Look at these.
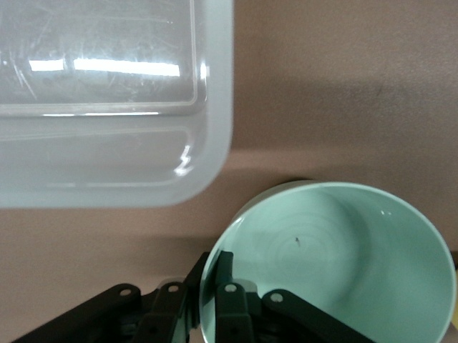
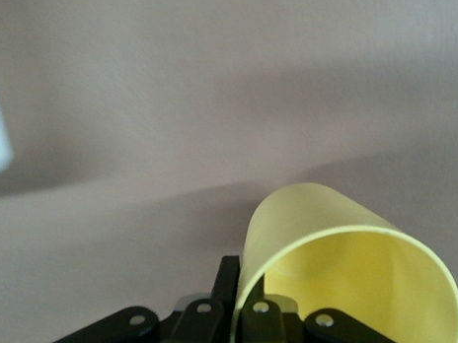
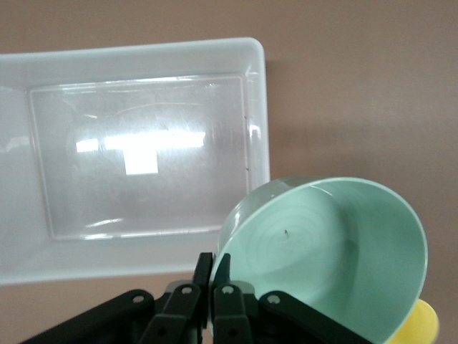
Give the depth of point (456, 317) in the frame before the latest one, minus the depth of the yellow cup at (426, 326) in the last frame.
-0.226 metres.
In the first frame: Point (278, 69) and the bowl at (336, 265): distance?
About 0.125 metres.
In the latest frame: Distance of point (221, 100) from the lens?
About 0.380 metres.
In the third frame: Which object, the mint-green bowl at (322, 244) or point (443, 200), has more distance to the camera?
Point (443, 200).
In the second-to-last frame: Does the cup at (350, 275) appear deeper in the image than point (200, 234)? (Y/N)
N.
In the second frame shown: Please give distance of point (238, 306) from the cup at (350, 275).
About 0.089 metres.
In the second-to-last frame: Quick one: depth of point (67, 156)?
About 0.235 metres.
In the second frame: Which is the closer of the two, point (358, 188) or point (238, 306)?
Point (238, 306).
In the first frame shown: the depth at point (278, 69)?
About 0.142 metres.
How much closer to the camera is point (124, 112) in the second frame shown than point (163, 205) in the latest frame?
0.169 metres.
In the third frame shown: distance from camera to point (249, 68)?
About 0.336 metres.
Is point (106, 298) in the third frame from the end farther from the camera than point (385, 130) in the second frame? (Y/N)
N.
